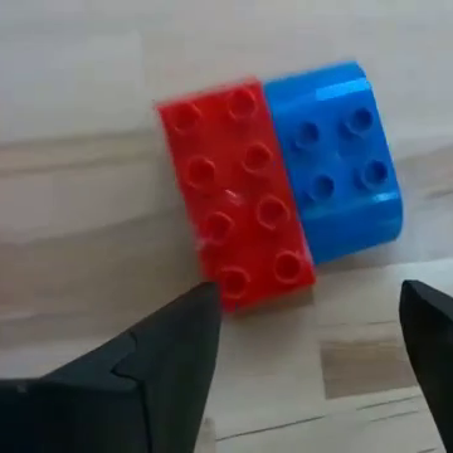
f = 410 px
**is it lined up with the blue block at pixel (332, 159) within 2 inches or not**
Yes.

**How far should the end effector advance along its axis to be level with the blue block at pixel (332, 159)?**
2 centimeters.

